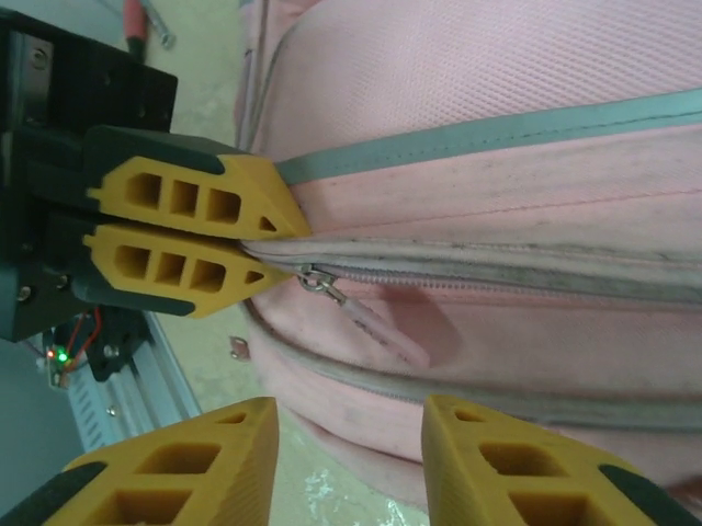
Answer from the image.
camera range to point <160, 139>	13 cm
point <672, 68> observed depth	11 cm
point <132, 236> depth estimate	13 cm
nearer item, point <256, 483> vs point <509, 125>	Point <256, 483>
